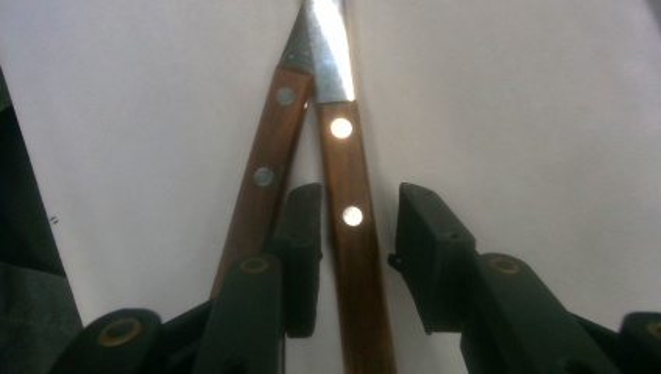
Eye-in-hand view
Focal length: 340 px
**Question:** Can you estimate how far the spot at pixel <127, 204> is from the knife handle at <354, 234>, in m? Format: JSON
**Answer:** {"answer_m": 0.081}

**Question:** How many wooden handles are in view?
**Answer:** Two wooden handles.

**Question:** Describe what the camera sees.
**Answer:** Two utensils with brown wooden handles and shiny metal upper parts lie on a plain pale surface, with their far ends out of view. The dark fingers of a gripper reach in from the bottom, on either side of one of the handles.

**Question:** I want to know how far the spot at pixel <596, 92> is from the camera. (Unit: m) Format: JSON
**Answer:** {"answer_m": 0.116}

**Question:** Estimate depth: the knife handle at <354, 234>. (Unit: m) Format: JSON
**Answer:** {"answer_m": 0.107}

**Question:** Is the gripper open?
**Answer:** Yes, there is a gap between its dark fingers.

